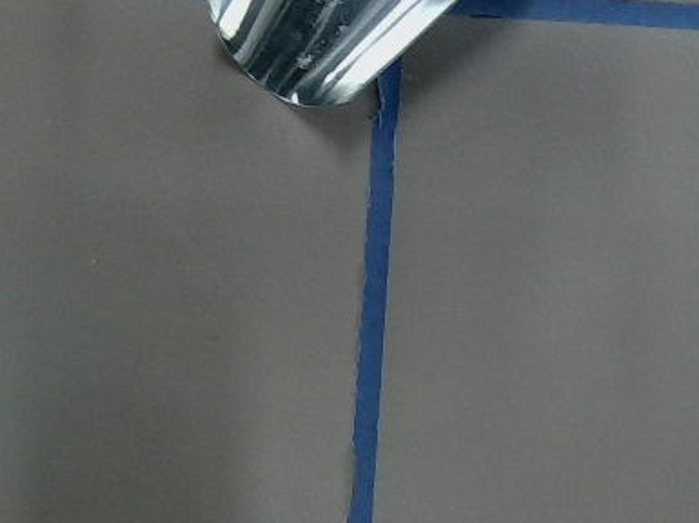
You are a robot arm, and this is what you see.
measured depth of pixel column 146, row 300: 33.6 centimetres.
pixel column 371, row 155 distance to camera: 33.4 centimetres.
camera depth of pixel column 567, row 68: 33.2 centimetres.
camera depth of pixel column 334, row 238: 33.5 centimetres.
